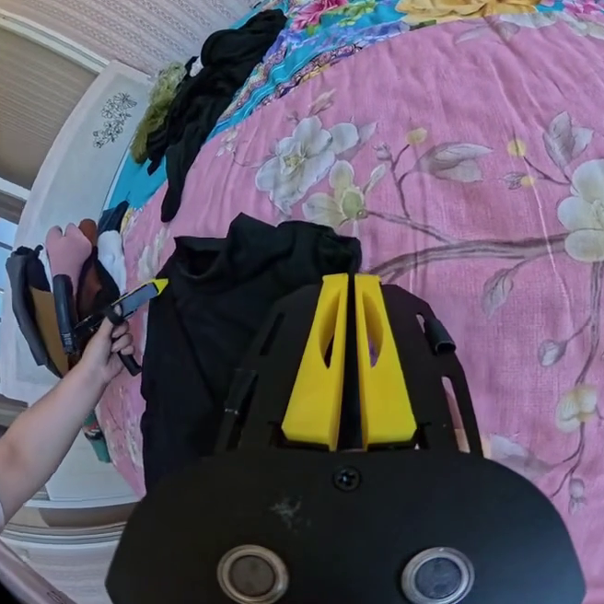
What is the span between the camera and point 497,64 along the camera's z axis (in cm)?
11.7

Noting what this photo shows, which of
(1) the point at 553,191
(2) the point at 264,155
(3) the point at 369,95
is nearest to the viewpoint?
(1) the point at 553,191

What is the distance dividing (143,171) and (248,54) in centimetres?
65.6

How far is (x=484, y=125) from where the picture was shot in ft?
0.417

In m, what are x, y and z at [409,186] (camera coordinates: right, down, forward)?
(0.075, -0.083, 0.162)

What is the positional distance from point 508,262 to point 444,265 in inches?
1.60

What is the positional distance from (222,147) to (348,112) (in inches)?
10.19

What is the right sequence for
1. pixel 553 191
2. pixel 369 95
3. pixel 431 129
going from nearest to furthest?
pixel 553 191
pixel 431 129
pixel 369 95

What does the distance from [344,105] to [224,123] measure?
0.310 metres

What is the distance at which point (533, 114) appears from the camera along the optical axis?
102 millimetres

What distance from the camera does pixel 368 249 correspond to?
0.179 meters

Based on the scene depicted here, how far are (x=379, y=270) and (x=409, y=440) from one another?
0.432 feet

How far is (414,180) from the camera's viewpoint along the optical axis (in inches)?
6.27

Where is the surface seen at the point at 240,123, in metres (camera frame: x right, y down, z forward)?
(-0.117, -0.297, 0.374)

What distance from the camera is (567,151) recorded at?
3.47 inches

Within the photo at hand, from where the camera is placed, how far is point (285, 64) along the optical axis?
1.104 ft

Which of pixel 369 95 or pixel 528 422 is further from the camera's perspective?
pixel 369 95

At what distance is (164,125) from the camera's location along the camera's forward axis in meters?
0.634

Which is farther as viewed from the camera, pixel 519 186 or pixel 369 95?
pixel 369 95

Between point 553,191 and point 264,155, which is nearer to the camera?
point 553,191

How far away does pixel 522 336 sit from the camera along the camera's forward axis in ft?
0.361

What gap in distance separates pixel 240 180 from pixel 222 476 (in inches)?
12.81

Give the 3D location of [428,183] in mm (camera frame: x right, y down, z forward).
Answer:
(87, -82, 153)
